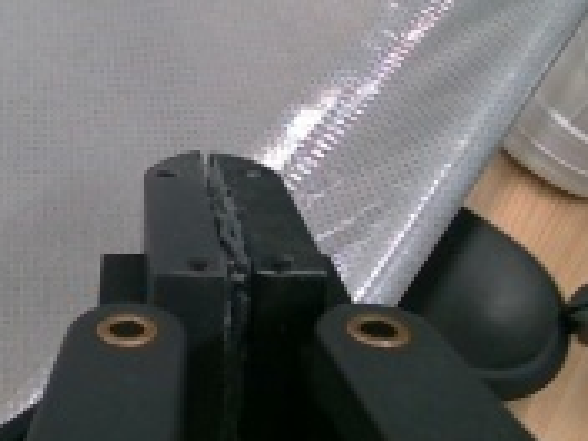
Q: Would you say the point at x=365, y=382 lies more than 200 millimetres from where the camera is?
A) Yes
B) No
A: B
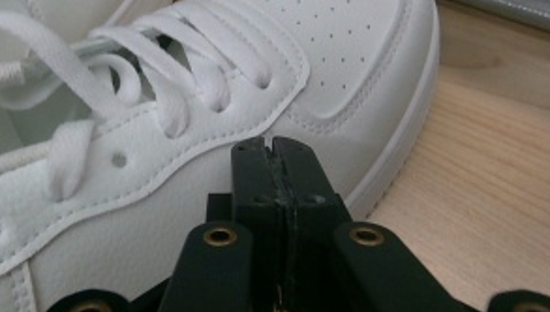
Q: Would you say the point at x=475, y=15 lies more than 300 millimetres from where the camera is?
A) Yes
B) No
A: B
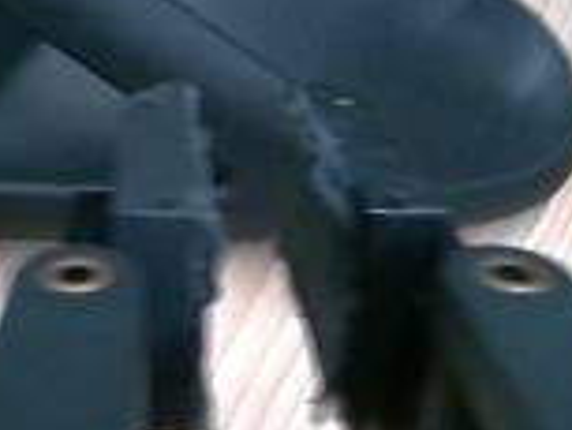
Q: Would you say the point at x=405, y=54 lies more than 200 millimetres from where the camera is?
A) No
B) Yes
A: B
